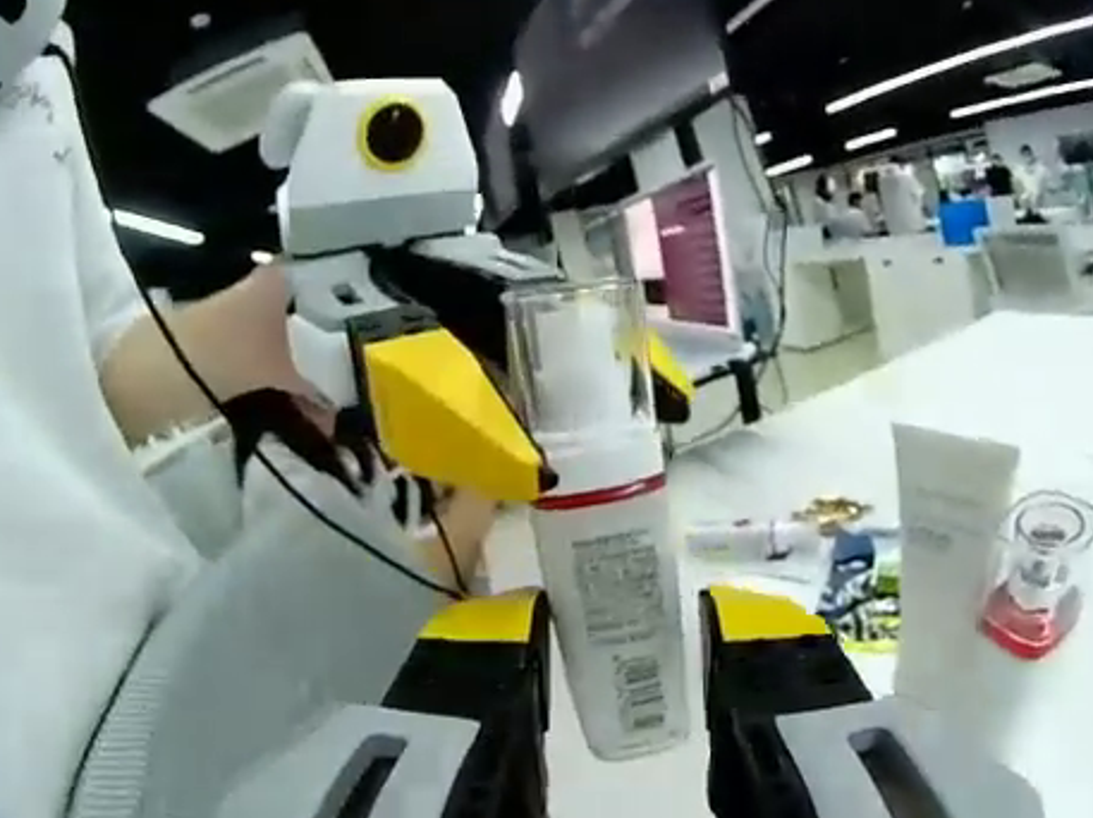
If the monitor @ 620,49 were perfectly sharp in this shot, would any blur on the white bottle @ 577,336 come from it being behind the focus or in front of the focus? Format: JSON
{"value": "in front of the focus"}

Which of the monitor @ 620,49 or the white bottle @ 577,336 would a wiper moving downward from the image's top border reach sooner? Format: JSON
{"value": "the monitor"}

